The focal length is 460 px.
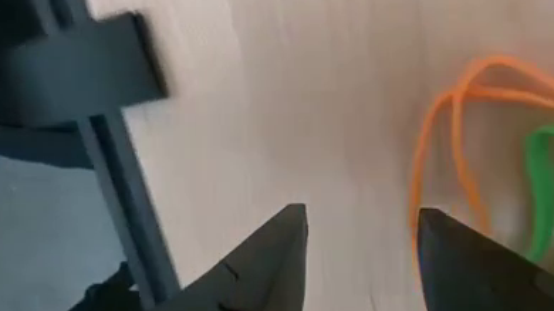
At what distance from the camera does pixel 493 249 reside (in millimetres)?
78

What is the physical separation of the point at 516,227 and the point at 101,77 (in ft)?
0.379

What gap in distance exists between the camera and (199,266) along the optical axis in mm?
153

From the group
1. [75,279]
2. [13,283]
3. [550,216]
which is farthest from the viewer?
[13,283]

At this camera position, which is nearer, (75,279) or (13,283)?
(75,279)

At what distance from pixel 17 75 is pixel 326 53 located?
93 millimetres

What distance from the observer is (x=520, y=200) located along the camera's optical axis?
10.3 centimetres

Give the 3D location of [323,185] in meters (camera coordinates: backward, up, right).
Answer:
(-0.125, -0.008, 0.013)

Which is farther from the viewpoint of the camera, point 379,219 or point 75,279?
point 75,279

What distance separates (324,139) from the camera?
12.0 centimetres

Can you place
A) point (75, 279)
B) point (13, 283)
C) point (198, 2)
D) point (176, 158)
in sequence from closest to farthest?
point (198, 2) < point (176, 158) < point (75, 279) < point (13, 283)

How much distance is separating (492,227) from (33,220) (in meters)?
1.567

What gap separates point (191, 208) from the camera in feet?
0.478

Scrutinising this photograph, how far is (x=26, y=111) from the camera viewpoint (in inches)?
5.78

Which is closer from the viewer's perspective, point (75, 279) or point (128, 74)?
point (128, 74)

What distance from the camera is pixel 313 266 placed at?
13.5 centimetres

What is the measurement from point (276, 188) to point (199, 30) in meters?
0.047

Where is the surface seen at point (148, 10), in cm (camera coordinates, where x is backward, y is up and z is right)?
(-12.7, 3.9, -3.4)

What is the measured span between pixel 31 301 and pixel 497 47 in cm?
179.7

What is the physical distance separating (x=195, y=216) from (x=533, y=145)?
9.8 centimetres

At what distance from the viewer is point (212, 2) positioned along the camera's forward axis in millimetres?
119

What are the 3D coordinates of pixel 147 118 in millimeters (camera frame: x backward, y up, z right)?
(-140, 11, -38)

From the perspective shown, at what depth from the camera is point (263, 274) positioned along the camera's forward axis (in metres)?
0.071
